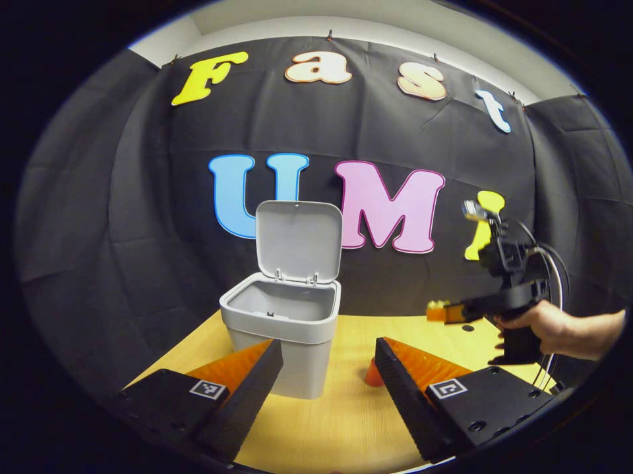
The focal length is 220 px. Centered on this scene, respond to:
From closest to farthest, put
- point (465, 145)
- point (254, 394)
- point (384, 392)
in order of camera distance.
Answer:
point (254, 394)
point (384, 392)
point (465, 145)

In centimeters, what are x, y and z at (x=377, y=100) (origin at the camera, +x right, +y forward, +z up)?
(19.0, 53.5, 51.6)

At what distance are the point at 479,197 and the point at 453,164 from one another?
0.544ft

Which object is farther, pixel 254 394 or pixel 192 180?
pixel 192 180

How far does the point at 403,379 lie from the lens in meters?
0.075

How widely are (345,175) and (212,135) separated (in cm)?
48.9

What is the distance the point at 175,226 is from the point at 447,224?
1.003m

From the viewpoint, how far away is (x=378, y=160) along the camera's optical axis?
23.10 inches

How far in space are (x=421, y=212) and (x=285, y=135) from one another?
20.02 inches

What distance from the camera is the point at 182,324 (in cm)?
78.2

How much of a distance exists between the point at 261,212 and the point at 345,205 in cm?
28.1

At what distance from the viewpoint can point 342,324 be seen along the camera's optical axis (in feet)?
2.335

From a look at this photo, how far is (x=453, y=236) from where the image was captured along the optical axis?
24.49 inches

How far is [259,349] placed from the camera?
0.395ft

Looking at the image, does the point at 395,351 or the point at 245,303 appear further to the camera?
the point at 245,303

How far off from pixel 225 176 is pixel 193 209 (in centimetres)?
18.9

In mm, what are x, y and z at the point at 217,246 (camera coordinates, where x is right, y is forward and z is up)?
(-355, 699, -37)

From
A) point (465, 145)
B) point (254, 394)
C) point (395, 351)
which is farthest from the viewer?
point (465, 145)

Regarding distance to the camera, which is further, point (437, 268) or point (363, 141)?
point (437, 268)

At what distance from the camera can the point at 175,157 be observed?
2.011 ft

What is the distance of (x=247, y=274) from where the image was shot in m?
0.724

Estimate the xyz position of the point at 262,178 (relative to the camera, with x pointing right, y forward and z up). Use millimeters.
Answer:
(-170, 623, 210)

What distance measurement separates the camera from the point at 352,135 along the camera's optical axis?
22.60 inches
